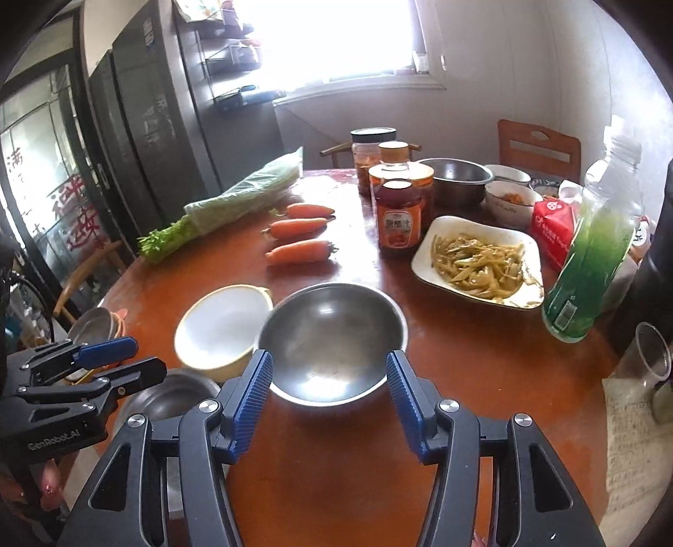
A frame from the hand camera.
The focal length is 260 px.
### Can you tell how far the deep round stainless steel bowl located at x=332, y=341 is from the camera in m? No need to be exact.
0.22 m

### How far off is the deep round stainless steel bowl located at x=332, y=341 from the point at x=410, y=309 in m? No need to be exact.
0.11 m

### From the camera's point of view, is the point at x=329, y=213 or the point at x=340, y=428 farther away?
The point at x=329, y=213

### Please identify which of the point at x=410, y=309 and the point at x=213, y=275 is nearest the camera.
The point at x=410, y=309

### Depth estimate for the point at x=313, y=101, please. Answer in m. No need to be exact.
1.13 m

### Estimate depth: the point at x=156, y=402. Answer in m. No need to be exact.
0.20 m

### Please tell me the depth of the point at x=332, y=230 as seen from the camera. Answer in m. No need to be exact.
0.44 m

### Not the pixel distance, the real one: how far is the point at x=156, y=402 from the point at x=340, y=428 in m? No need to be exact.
0.19 m

